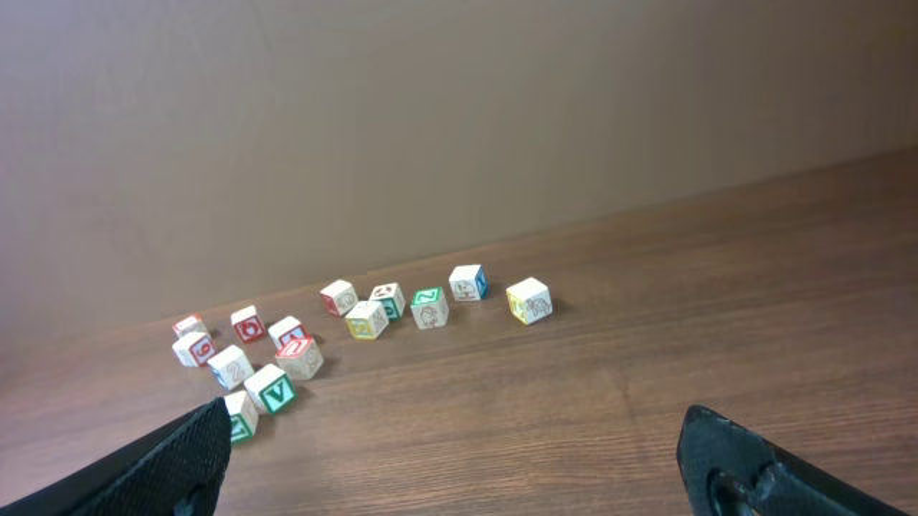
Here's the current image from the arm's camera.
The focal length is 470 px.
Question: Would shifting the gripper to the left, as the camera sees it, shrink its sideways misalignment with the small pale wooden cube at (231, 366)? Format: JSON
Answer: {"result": "yes"}

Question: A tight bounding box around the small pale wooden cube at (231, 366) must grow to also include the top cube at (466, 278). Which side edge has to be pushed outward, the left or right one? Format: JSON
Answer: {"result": "right"}

